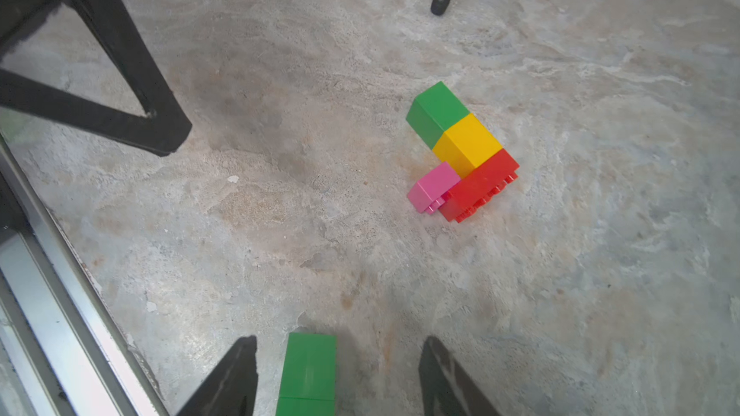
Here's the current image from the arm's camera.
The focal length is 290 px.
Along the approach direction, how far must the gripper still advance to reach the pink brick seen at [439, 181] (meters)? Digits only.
0.147
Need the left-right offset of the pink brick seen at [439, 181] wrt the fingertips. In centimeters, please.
8.0 to the right
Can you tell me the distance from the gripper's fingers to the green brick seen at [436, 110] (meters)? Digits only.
0.212
